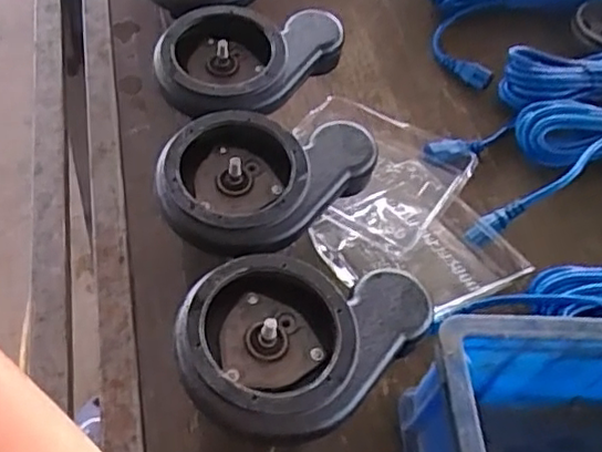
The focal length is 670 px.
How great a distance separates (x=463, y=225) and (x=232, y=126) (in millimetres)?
288

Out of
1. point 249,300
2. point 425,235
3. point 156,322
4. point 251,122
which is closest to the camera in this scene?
point 249,300

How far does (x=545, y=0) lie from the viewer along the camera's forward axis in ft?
3.065

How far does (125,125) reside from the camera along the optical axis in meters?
0.737

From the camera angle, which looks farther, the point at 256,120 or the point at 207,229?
the point at 256,120

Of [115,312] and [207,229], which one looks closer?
[207,229]

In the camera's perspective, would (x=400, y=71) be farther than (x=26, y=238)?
No

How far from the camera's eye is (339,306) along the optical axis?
452 mm

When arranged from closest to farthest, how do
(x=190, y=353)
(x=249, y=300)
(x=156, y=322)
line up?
(x=190, y=353), (x=249, y=300), (x=156, y=322)

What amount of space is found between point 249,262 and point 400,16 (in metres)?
0.610

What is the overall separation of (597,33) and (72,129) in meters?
0.844

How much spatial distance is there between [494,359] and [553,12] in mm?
577

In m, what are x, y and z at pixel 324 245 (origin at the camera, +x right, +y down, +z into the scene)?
(0.022, 0.019, 0.697)

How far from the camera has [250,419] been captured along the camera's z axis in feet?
1.339

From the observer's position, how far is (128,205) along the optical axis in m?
0.695

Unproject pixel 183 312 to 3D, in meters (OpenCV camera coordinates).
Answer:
(-0.078, 0.057, 0.438)

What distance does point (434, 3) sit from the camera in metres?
0.931

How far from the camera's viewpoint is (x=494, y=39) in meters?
0.919

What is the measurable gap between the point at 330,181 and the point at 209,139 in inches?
4.06

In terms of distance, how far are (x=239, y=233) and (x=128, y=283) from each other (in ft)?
0.706

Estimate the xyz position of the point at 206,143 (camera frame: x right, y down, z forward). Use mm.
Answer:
(-77, -67, 533)

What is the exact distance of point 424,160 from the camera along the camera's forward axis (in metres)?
0.758

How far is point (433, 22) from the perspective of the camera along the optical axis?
92.5cm
